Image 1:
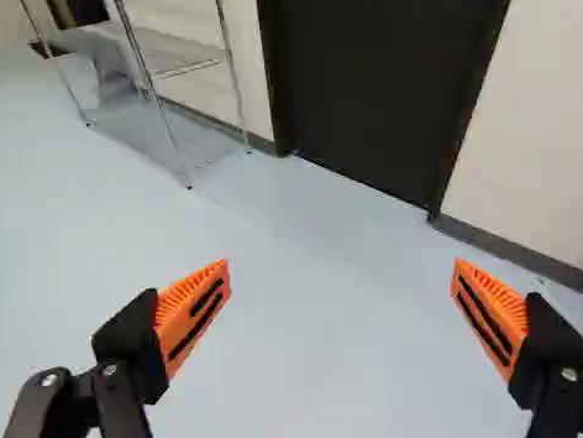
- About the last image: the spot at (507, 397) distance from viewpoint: 2.5 ft
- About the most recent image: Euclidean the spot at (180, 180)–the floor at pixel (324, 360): 3.6 ft
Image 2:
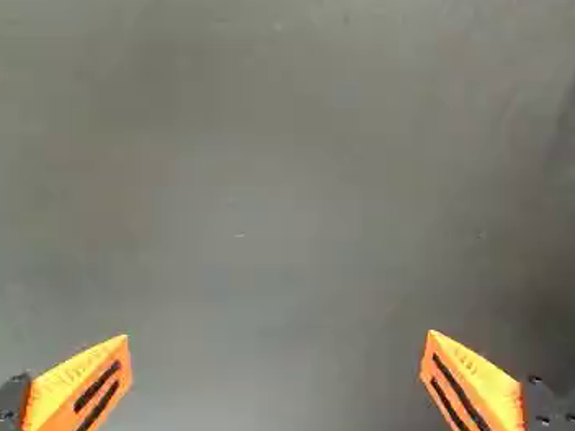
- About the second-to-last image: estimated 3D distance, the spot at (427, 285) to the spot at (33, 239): 5.0 ft
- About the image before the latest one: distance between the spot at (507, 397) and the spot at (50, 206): 6.2 ft
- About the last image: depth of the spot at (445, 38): 0.6 ft
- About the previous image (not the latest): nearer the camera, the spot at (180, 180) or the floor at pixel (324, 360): the floor at pixel (324, 360)
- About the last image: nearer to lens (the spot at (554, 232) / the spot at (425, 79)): the spot at (425, 79)
